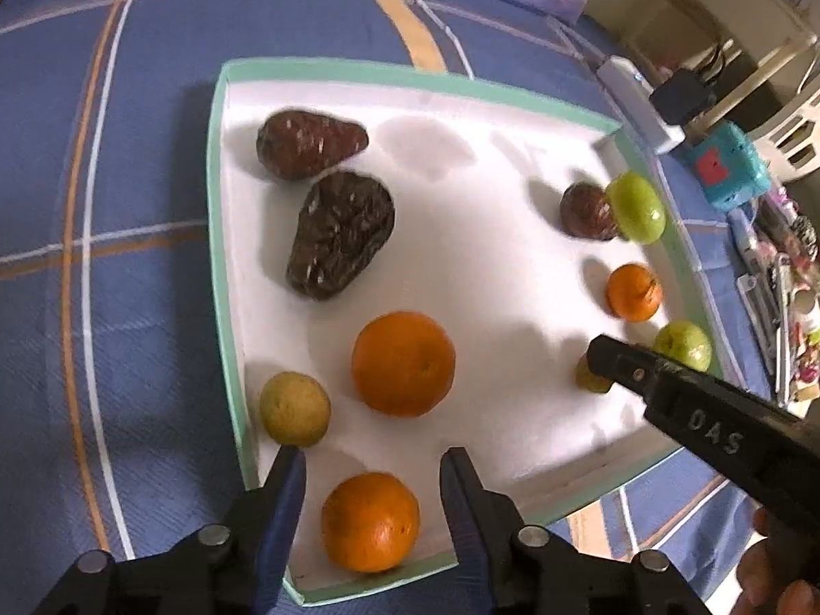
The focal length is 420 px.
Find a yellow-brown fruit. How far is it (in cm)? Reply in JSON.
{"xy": [295, 409], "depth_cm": 13.4}
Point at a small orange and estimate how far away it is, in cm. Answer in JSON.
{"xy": [370, 523], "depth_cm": 12.1}
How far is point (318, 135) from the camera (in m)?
0.161
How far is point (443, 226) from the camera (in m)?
0.199
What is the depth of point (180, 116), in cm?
17.6
